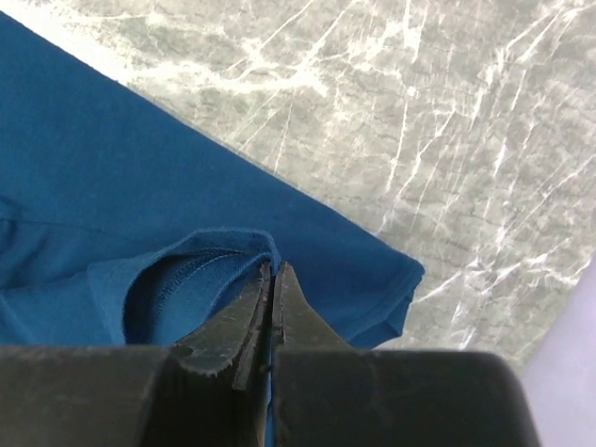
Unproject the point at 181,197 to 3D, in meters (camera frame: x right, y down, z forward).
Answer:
(-0.066, -0.015, 0.236)

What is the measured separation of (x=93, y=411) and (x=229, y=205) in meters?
0.215

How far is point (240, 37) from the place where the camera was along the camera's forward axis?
236 millimetres

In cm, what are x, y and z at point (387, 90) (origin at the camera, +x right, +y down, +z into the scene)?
(5.5, -8.2, 25.8)

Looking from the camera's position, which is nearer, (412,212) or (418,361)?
(418,361)

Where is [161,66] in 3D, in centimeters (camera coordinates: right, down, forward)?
(-7.6, -8.7, 23.1)

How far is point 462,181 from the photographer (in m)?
0.280

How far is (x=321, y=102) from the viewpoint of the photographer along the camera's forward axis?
252 millimetres

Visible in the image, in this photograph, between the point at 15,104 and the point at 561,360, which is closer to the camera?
the point at 15,104

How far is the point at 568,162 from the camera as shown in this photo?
11.49 inches

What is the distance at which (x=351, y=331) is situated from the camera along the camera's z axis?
26.2cm

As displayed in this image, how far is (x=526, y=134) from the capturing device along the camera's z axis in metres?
0.282

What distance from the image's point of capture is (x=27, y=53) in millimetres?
204

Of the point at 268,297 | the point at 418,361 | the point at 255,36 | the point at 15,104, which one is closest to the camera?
the point at 418,361

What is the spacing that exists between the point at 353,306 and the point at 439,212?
0.087 m

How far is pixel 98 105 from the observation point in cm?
21.8

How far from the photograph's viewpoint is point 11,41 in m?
0.201

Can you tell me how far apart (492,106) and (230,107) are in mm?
168

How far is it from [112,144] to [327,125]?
12.4cm

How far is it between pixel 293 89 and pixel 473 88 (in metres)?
0.117

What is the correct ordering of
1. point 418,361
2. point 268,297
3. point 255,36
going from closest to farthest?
1. point 418,361
2. point 268,297
3. point 255,36

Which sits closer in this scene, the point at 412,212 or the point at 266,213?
the point at 266,213

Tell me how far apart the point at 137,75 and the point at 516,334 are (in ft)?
1.026
